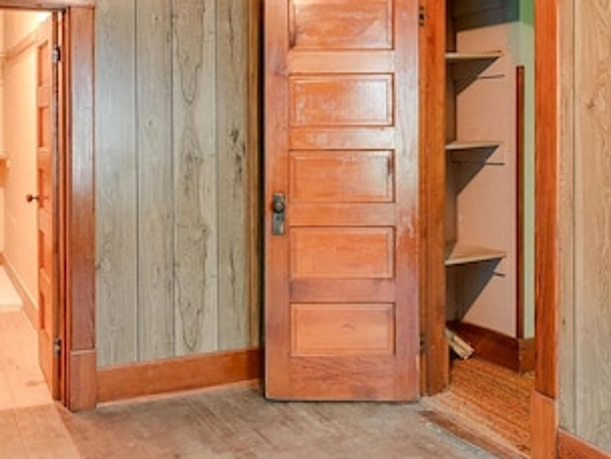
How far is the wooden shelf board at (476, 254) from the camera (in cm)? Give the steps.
Opposite edges: (445, 257), (507, 252)
Actual span: about 33.4 cm
Span in pixels = sqrt((507 - 445)^2 + (257 - 252)^2) = 62 px
Focal length: about 740 px
Depth = focal length * actual span / span in pixels = 740 * 33.4 / 62 = 398.6 cm
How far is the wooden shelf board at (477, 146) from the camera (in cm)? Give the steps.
Opposite edges: (445, 148), (501, 144)
Actual span: about 30.6 cm
Span in pixels = sqrt((501 - 445)^2 + (148 - 144)^2) = 56 px
Depth = focal length * actual span / span in pixels = 740 * 30.6 / 56 = 404.4 cm
